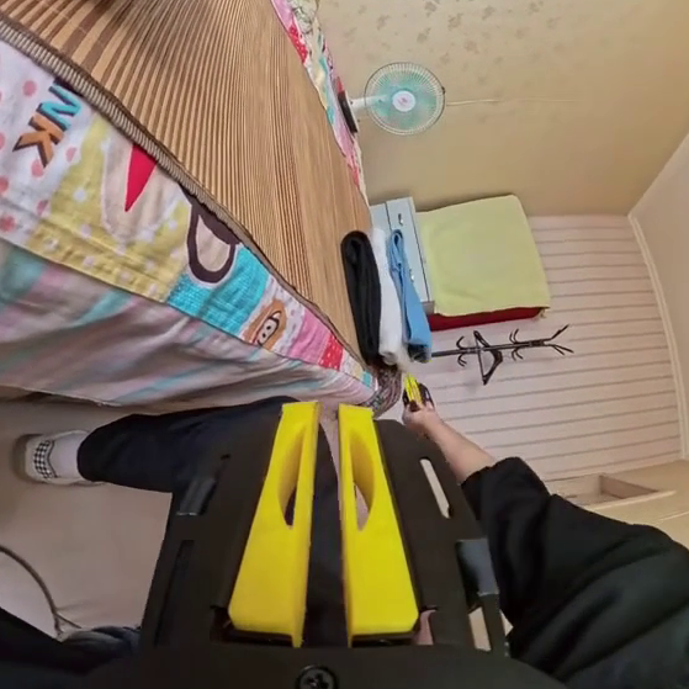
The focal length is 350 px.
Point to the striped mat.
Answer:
(217, 106)

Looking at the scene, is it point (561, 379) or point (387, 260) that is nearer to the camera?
point (387, 260)

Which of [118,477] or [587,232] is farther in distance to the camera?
[587,232]

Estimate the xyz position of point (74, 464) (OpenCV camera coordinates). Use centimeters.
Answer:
(-58.7, 23.0, 58.3)

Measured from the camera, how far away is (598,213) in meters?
2.859

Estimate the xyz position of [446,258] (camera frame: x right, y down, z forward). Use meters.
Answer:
(0.820, -0.716, 2.756)

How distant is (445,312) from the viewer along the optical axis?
8.831 feet

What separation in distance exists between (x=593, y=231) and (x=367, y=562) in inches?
152.54

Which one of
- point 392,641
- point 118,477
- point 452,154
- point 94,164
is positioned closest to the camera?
point 392,641

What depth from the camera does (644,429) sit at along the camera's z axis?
7.698 feet

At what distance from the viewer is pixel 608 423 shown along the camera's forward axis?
2445mm

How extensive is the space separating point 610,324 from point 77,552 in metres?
3.778

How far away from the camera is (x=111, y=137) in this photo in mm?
193

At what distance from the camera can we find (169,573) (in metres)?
0.058

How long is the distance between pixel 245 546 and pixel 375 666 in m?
0.039

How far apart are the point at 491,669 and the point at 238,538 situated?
5.9 centimetres

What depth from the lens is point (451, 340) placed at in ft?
9.402

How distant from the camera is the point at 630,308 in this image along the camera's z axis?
2.616 m
